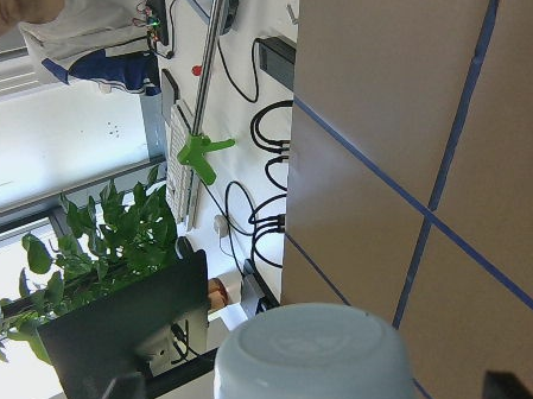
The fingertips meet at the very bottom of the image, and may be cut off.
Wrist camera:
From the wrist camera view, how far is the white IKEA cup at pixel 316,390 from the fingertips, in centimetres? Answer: Around 1.9 cm
